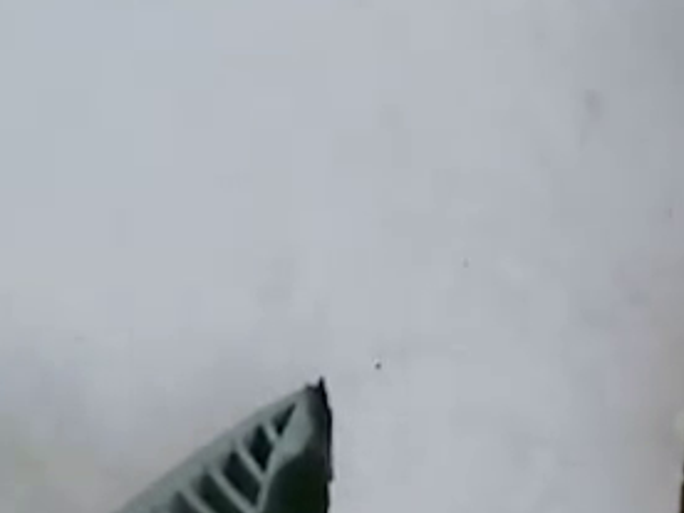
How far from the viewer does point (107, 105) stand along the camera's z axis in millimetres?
259

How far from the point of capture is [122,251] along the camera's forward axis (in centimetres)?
23.8

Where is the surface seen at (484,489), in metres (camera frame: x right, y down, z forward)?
(0.027, 0.044, 0.212)

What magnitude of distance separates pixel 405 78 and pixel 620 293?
2.89 inches

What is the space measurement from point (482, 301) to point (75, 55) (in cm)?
11.2

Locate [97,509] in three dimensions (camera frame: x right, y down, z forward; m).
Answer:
(-0.044, 0.046, 0.209)

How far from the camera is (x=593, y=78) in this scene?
267mm

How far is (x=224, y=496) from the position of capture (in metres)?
0.106

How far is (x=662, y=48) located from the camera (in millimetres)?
273

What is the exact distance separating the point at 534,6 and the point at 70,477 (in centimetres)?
15.8

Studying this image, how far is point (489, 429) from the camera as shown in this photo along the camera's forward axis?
21.8 centimetres

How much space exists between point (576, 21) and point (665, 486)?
4.79 inches

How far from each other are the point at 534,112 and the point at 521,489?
3.66 inches

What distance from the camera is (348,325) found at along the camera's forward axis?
230 millimetres

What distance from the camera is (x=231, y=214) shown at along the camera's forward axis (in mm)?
243

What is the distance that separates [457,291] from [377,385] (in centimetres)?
2.8

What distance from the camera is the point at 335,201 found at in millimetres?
246

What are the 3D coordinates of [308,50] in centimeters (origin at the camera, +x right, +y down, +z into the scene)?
(-0.8, -4.9, 26.9)
